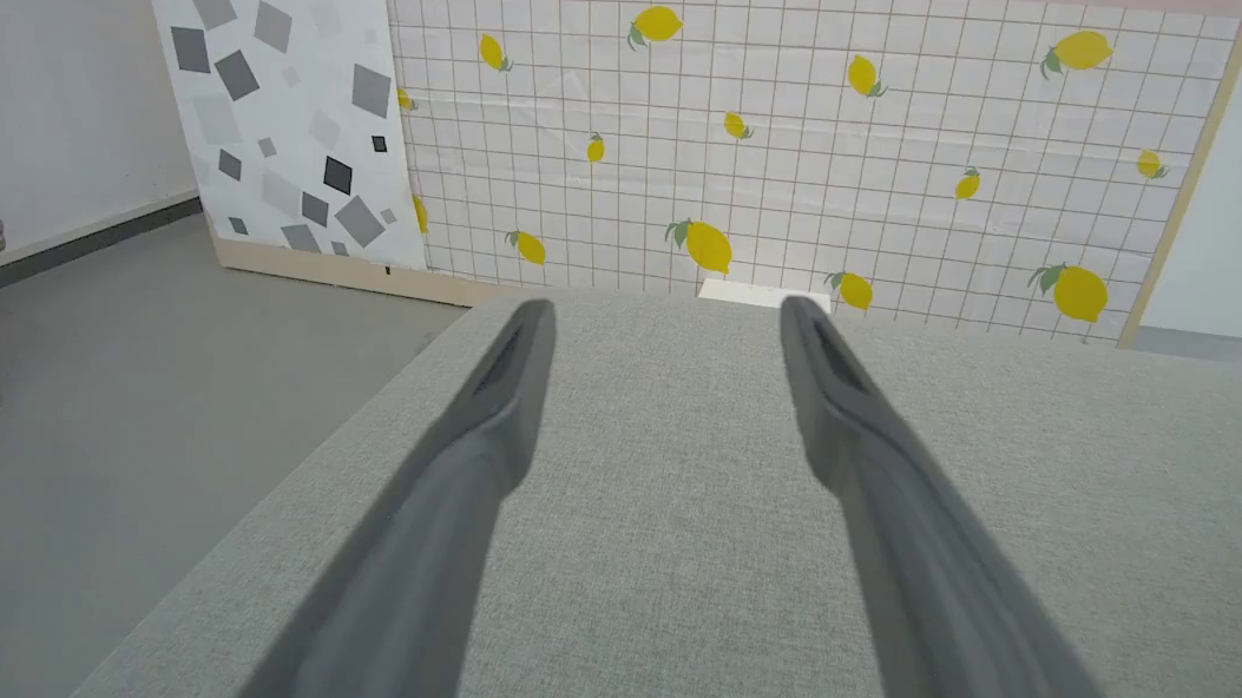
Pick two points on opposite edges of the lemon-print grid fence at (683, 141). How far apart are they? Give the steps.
Physical size ≈ 124.0 cm
Opposite edges: (403, 119), (1181, 181)
Size in the image = √((1181 - 403)² + (181 - 119)²) = 780 px
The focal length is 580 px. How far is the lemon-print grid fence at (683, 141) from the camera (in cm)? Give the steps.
Distance = focal length × physical size / size in the image = 580 × 124.0 / 780 = 92.2 cm
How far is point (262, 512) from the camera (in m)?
0.298
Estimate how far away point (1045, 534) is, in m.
0.271
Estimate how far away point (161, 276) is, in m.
1.375
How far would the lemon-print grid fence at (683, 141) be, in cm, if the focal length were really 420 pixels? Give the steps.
Distance = focal length × physical size / size in the image = 420 × 124.0 / 780 = 66.8 cm
